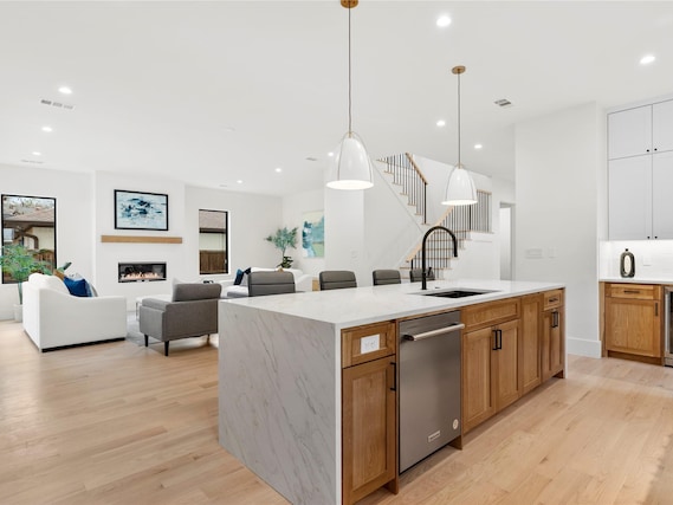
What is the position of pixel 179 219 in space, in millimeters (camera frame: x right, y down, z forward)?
(-3466, -730, 8640)

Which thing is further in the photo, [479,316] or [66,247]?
[66,247]

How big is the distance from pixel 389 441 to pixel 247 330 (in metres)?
0.92

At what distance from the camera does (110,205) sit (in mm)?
7701

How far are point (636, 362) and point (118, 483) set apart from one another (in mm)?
4708

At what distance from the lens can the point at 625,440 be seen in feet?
7.84

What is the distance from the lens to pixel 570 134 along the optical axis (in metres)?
4.37

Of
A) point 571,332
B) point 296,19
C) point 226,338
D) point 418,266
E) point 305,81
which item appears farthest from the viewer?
point 418,266

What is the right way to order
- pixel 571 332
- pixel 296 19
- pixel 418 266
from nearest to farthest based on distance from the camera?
1. pixel 296 19
2. pixel 571 332
3. pixel 418 266

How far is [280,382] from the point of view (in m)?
1.89

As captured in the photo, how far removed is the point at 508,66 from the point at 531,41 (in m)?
0.40

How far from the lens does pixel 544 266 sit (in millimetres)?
4591

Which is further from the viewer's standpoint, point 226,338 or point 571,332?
point 571,332

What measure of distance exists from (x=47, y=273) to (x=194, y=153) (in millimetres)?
3525

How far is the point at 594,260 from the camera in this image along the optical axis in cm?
419

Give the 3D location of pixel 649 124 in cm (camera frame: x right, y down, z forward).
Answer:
(332, -135, 410)

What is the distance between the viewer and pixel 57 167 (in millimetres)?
7279

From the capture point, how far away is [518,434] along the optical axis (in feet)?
8.12

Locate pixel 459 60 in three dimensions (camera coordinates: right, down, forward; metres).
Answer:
(1.05, -1.63, 3.31)

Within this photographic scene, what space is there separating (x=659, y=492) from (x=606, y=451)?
39cm

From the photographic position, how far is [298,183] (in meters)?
9.06

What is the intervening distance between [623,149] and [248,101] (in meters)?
4.16

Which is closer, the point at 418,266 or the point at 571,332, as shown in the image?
the point at 571,332
